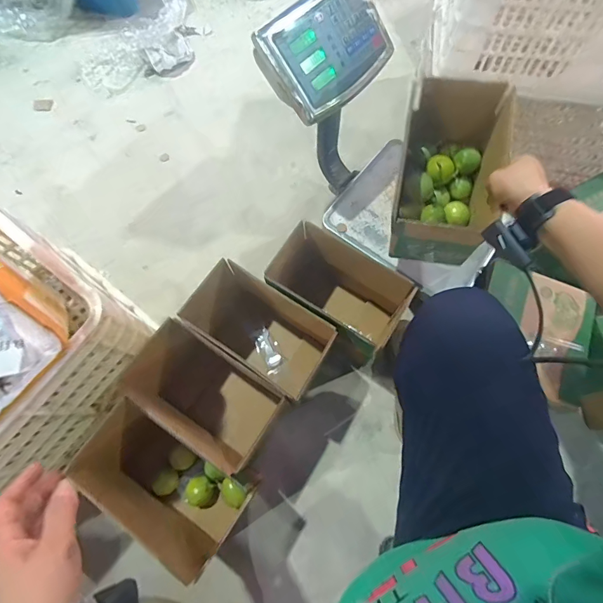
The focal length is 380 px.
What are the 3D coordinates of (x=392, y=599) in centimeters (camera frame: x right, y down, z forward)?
(6.8, 21.5, 28.1)

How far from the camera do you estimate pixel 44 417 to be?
55.7 centimetres

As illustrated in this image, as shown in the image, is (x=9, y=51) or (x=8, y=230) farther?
(x=9, y=51)

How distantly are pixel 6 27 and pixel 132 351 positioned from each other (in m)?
1.093

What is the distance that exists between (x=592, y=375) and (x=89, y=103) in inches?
51.53

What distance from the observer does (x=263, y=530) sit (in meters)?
0.713

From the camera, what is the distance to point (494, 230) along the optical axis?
455 millimetres

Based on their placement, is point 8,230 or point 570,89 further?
point 570,89

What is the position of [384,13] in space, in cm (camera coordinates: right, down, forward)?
(24.7, -84.3, 103.2)

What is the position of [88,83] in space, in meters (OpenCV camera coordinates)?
(-0.564, -0.590, 1.016)

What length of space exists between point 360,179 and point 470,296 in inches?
19.53

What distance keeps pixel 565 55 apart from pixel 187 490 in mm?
985

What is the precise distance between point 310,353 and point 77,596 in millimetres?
548

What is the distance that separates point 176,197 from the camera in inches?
36.46

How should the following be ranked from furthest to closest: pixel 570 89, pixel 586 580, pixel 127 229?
pixel 127 229 → pixel 570 89 → pixel 586 580

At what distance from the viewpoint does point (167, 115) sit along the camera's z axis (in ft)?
3.193

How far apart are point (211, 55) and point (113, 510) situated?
3.620ft

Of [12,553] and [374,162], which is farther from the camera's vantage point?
[374,162]

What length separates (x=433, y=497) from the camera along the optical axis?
15.47 inches

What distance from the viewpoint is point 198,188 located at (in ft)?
3.037

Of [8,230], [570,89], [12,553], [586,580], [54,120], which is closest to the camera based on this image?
[586,580]

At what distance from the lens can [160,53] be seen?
98.5 cm

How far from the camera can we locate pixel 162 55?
98.4 cm
